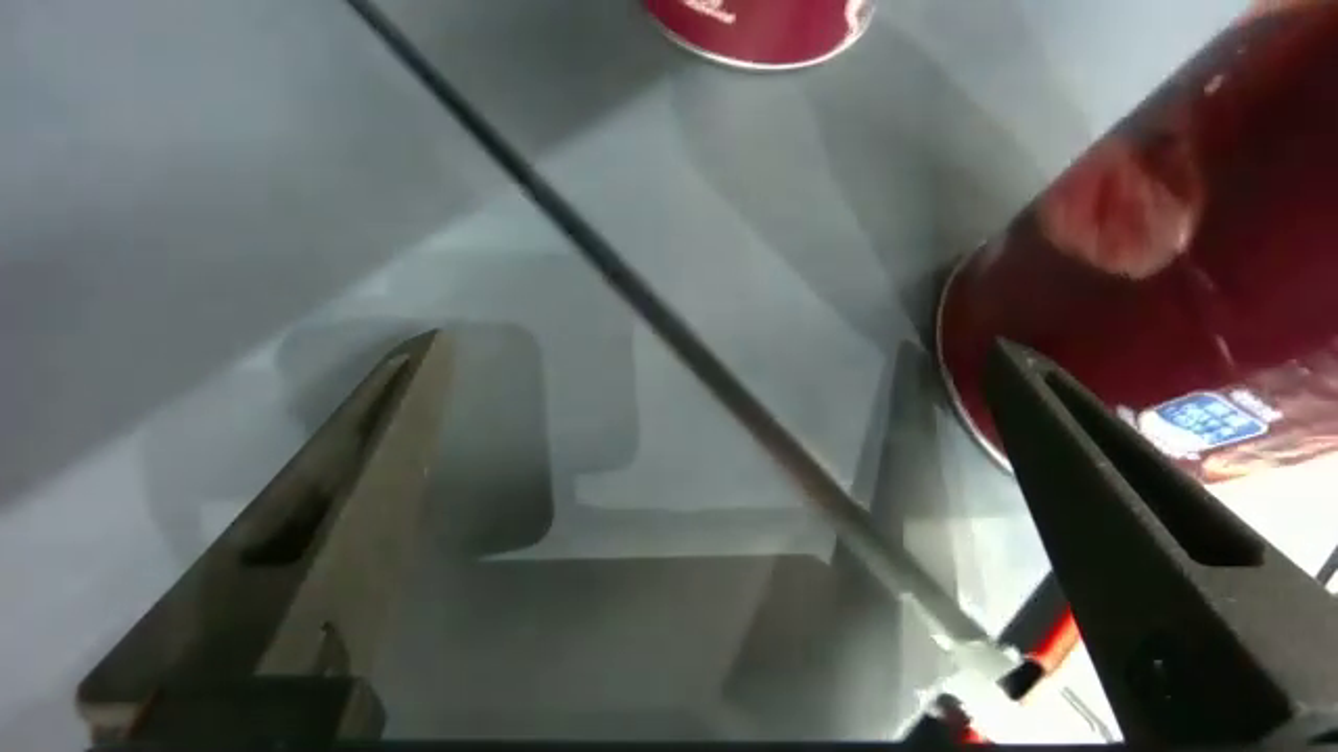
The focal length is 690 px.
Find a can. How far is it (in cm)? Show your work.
Location: (759, 34)
Endpoints: (665, 35), (860, 35)
Span in pixels = 860 − 665 = 195 px
Real span ≈ 5.2 cm
Depth = focal length × real span ÷ span in pixels = 690 × 5.2 ÷ 195 = 18.4 cm
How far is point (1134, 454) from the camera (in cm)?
9.7
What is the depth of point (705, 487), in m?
0.139
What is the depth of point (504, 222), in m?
0.154
